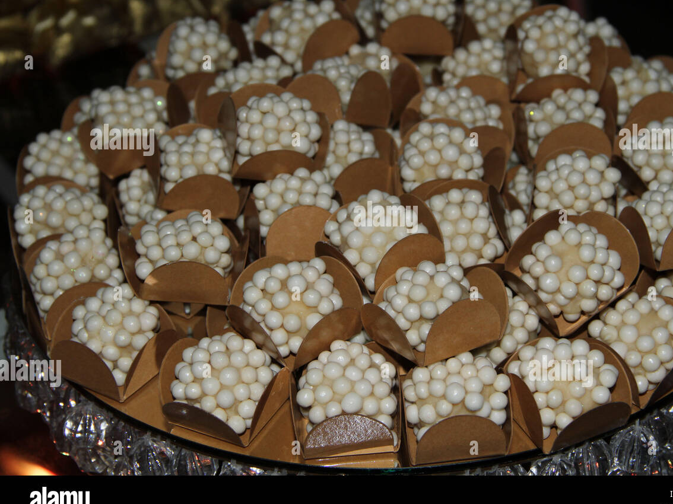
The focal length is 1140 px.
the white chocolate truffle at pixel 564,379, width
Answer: 31 mm
